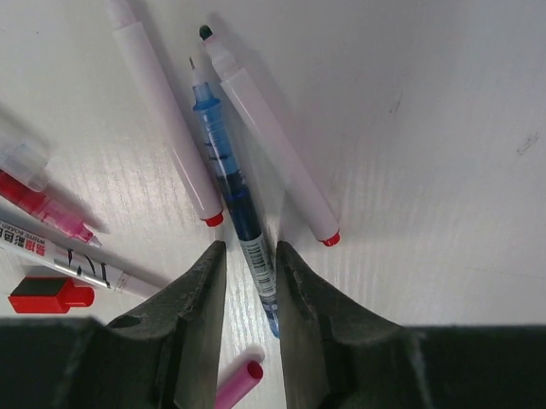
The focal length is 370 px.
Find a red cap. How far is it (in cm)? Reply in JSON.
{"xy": [38, 295], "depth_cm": 15.9}
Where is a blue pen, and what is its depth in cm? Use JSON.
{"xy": [208, 106], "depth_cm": 11.6}
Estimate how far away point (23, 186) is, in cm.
13.7
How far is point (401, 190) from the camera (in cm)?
13.2
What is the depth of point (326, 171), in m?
0.130
